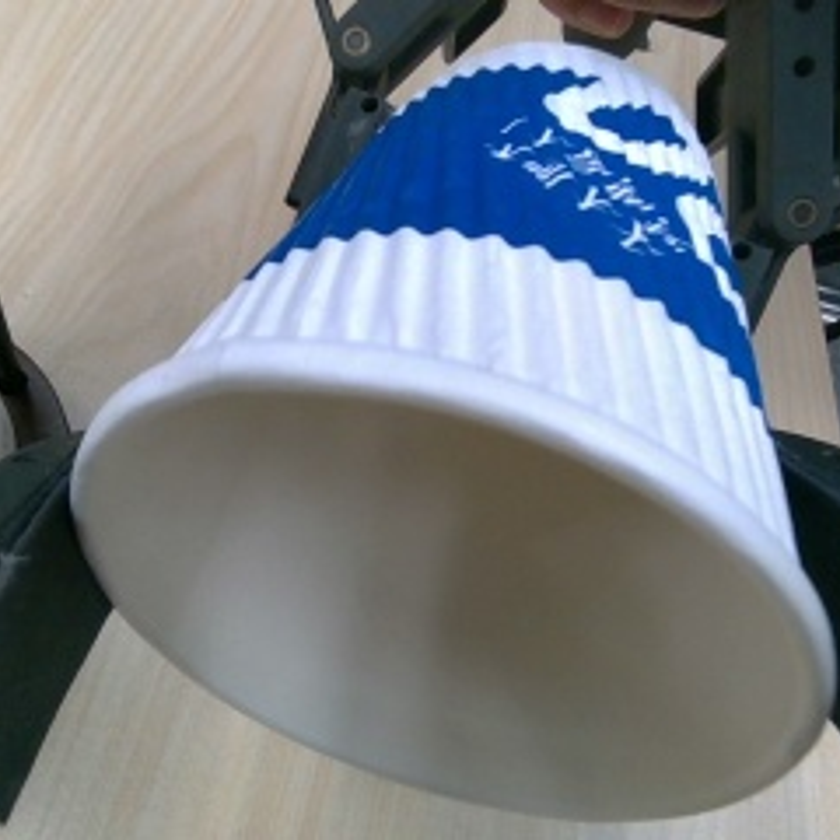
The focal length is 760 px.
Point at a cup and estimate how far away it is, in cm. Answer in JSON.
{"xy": [488, 309], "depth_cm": 5.7}
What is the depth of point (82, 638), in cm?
8.5
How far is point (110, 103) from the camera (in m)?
0.304
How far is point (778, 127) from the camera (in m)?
0.120
